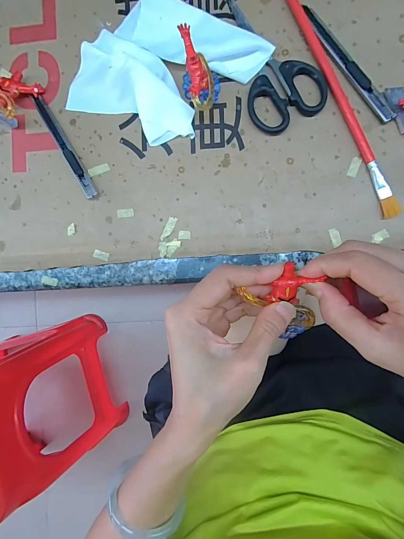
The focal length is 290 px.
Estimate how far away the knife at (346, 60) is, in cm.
25.4
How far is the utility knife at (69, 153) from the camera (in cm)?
27.7
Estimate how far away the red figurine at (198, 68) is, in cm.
24.7
